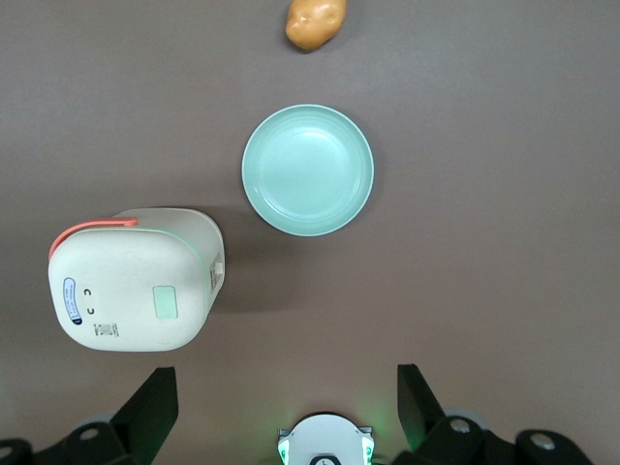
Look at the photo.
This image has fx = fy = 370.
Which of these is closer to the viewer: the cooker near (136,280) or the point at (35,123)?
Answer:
cooker near (136,280)
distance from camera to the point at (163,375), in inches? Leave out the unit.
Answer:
5.0
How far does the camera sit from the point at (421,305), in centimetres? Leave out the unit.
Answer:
65.8
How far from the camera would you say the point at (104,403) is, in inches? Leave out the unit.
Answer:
28.5
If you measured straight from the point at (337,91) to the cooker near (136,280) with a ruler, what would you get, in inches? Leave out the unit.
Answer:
15.0
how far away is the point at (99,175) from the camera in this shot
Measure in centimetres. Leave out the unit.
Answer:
59.3
